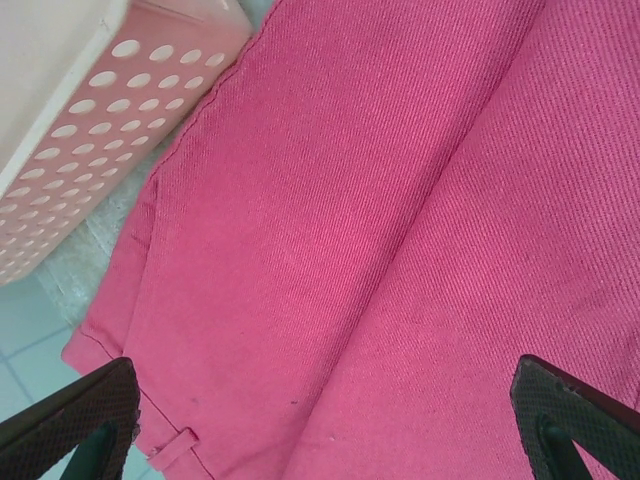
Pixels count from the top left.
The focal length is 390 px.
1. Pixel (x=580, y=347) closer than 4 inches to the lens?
No
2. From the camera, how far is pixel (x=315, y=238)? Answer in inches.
About 8 inches
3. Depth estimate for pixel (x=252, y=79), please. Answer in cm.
About 18 centimetres
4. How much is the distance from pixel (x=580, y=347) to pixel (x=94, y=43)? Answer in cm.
About 19 centimetres
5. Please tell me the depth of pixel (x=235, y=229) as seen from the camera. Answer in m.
About 0.21 metres
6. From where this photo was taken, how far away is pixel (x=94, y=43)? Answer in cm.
About 11 centimetres
